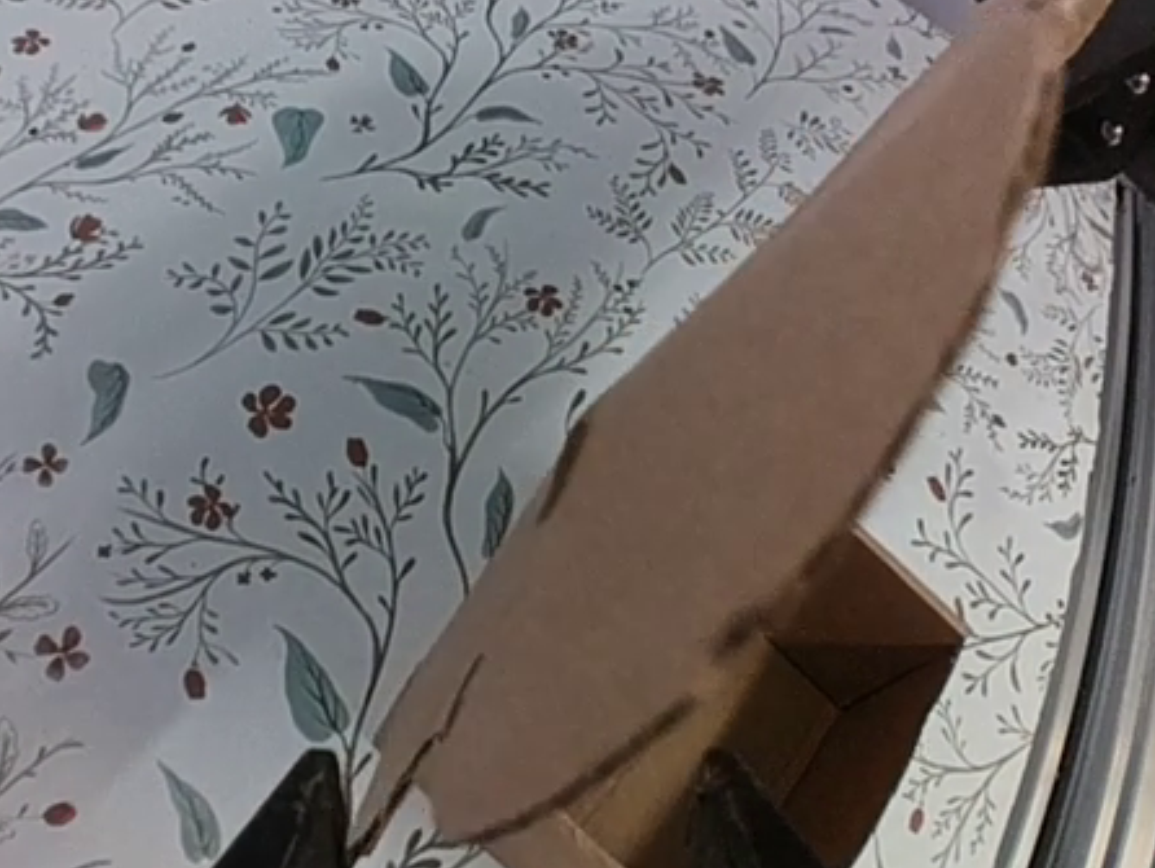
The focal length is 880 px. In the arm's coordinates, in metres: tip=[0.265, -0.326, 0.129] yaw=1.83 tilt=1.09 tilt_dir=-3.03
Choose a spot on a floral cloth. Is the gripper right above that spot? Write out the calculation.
Floral cloth: at (211, 151)
Going straight down, the gripper lands at: (370, 850)
Gap right in the image ≈ -0.082 m
Gap up in the image ≈ 0.225 m
Image right, in the arm's axes = (cos(yaw), sin(yaw)) = (cos(1.83), sin(1.83)) = (-0.256, 0.967)
Image up, in the arm's axes = (-sin(yaw), cos(yaw)) = (-0.967, -0.256)
Move = gap right · image right + gap up · image up = -0.082 · (-0.256, 0.967) + 0.225 · (-0.967, -0.256) = (-0.197, -0.137) m
Goal = tip + move = (0.265, -0.326) + (-0.197, -0.137) = (0.068, -0.463) m
Distance to move = √((-0.197)² + (-0.137)²) = 0.240 m
Lined up (within 0.02 m)? 0.240 ≥ 0.02, so no
